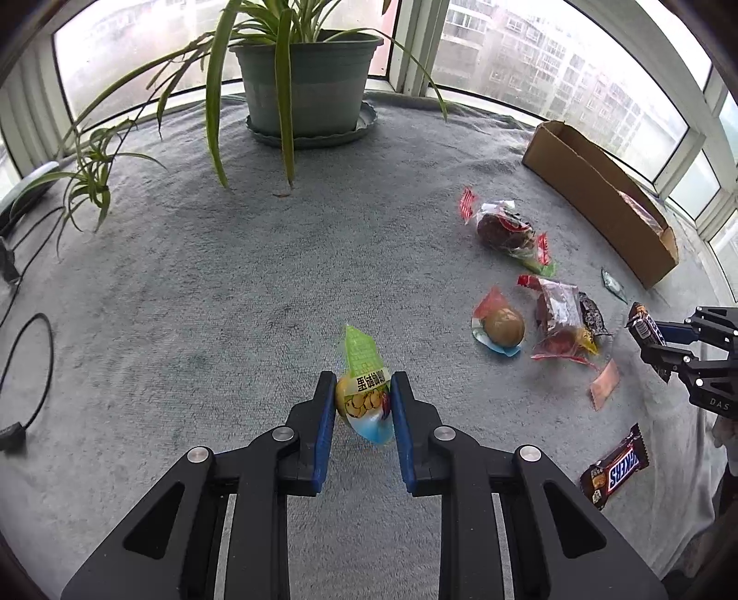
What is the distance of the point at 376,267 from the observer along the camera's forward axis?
0.605 ft

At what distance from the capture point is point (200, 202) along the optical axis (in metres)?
0.200

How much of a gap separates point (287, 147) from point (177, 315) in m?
0.132

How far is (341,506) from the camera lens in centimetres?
11.4

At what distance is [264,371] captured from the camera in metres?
0.143

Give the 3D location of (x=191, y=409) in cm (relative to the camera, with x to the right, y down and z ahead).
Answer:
(-9.4, 5.6, 12.7)

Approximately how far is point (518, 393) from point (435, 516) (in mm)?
88

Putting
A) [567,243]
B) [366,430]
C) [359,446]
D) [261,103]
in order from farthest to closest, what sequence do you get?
[567,243]
[261,103]
[359,446]
[366,430]

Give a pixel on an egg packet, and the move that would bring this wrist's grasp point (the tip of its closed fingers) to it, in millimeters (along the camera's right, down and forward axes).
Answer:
(362, 388), offset (0, -2, -21)

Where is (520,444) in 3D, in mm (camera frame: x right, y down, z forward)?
(93, 81, 135)

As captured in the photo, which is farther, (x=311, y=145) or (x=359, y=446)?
(x=311, y=145)

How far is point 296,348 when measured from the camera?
15.2 centimetres

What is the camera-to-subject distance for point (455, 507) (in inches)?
1.91

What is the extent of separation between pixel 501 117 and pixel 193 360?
0.531 meters

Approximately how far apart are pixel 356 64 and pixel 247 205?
0.160 m

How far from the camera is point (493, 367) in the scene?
0.158 meters

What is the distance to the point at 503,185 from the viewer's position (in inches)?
10.21

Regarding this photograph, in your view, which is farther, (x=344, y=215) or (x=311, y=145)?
(x=311, y=145)
